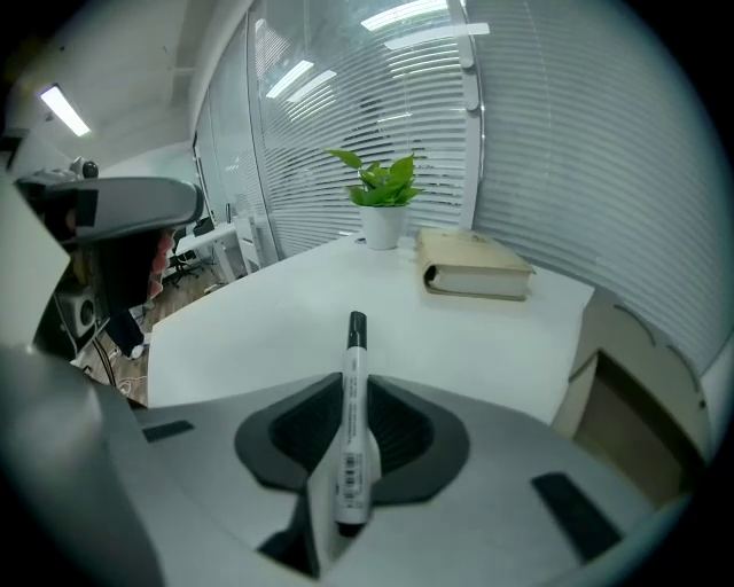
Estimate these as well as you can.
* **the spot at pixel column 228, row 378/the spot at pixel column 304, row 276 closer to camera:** The spot at pixel column 228, row 378
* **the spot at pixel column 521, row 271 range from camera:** 184 mm
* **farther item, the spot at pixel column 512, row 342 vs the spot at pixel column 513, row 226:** The spot at pixel column 513, row 226
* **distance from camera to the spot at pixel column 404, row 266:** 314 mm
